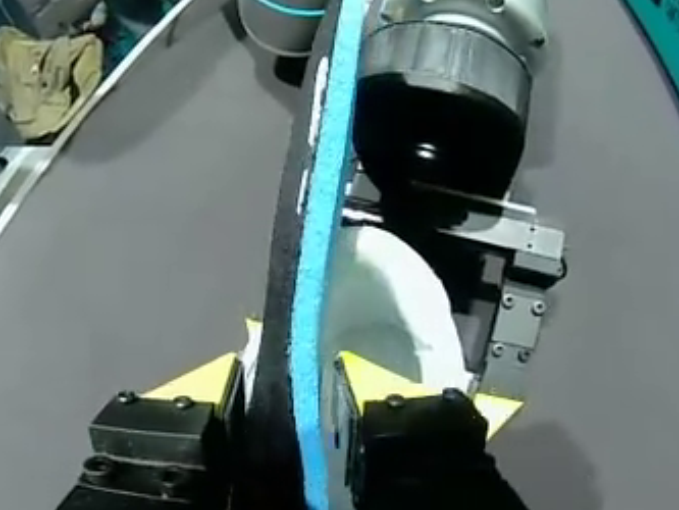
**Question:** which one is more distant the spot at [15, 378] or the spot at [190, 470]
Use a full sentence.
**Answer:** Of the spot at [15, 378] and the spot at [190, 470], the camera is farther from the spot at [15, 378].

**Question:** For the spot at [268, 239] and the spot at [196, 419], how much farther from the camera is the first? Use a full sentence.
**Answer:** From the viewpoint, the spot at [268, 239] is farther than the spot at [196, 419] by approximately 7.7 inches.

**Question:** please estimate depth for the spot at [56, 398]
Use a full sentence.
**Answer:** The camera depth at the spot at [56, 398] is 9.2 inches.

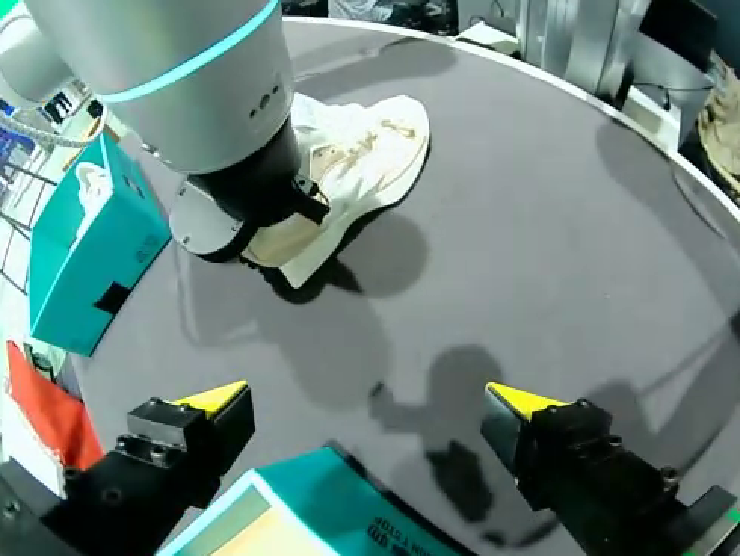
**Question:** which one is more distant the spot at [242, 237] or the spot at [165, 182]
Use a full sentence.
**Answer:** Of the spot at [242, 237] and the spot at [165, 182], the camera is farther from the spot at [165, 182].

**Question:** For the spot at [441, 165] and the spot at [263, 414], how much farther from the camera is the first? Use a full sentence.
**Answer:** From the viewpoint, the spot at [441, 165] is farther than the spot at [263, 414] by approximately 2.7 inches.

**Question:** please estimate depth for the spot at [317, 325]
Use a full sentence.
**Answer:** The camera depth at the spot at [317, 325] is 13.3 inches.

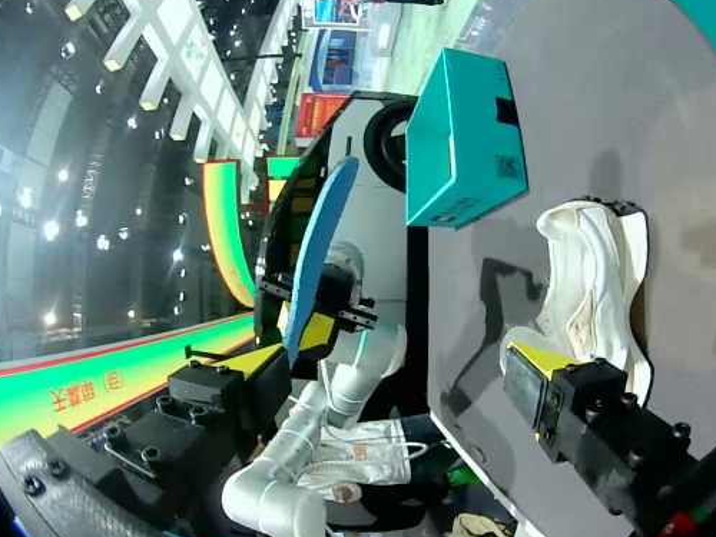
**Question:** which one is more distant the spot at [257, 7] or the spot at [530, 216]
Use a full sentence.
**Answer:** Of the spot at [257, 7] and the spot at [530, 216], the camera is farther from the spot at [257, 7].

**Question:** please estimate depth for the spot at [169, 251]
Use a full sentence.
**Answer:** The camera depth at the spot at [169, 251] is 230.4 inches.

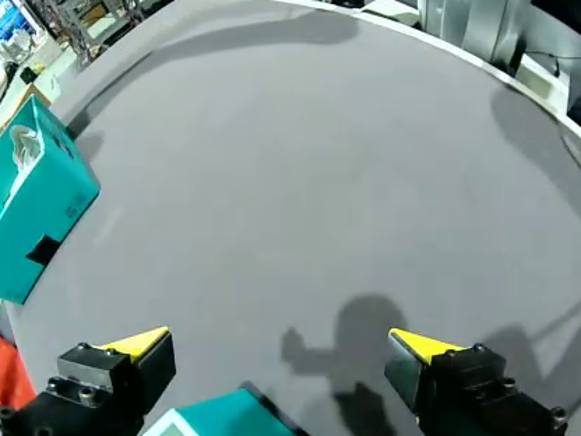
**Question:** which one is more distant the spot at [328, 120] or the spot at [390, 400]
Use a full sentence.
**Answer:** Of the spot at [328, 120] and the spot at [390, 400], the camera is farther from the spot at [328, 120].

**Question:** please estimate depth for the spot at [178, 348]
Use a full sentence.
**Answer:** The camera depth at the spot at [178, 348] is 12.2 inches.

